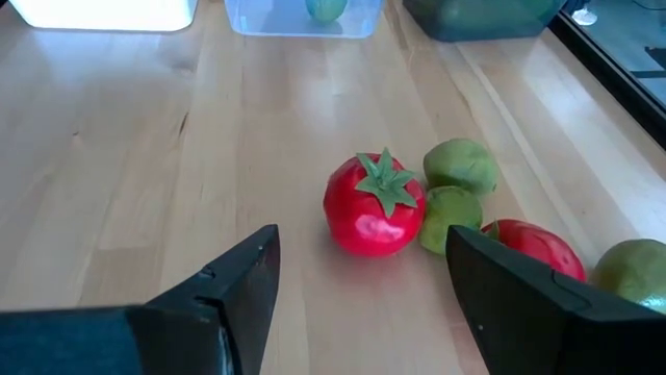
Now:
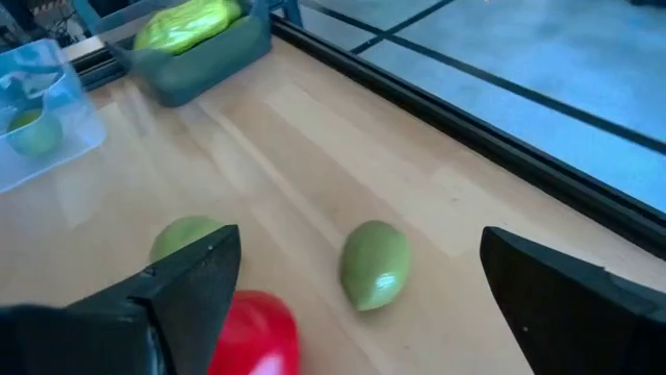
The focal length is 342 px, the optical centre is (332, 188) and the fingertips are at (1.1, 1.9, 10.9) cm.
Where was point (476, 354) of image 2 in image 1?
out of view
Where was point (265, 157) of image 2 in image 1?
[519, 128]
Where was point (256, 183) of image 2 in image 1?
[507, 144]
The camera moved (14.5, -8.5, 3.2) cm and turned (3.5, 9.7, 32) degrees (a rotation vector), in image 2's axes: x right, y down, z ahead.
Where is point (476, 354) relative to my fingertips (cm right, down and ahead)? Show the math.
In image 1: out of view, so can't triangulate
Depth ≈ 20.9 cm
Right of the camera ≈ 8.8 cm
Down from the camera ≈ 10.3 cm
Offset = (right, down, depth) − fingertips = (8.8, 10.3, 20.9) − (1.1, 1.9, 10.9) = (7.7, 8.4, 10.0) cm
Would closing now pinch that exact spot? no
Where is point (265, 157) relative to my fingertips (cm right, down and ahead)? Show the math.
In image 1: (519, 128)
Lens distortion: small
Without the rotation = (519, 128) rotated by (-3.5, -9.7, -32) degrees = (401, 84)
Shift in x = 401 − 265 = 136 px
Pixels from centre = 401 − 332 = 69 px
Depth = (focal length × move right − pixels from centre × move ahead) ÷ shift = (342 × 14.5 − 69 × 3.2) ÷ 136 = (4959 − 220.8) ÷ 136 = 4738.2 ÷ 136 = 34.8 cm
Right of the camera = (x − centre x) × depth ÷ focal length = (265 − 332) × 34.8 ÷ 342 = -6.8 cm
Down from the camera = (y − centre y) × depth ÷ focal length = (157 − 188) × 34.8 ÷ 342 = -3.2 cm
Offset = (right, down, depth) − fingertips = (-6.8, -3.2, 34.8) − (1.1, 1.9, 10.9) = (-7.9, -5.1, 23.9) cm
Would closing now pinch that exact spot? no
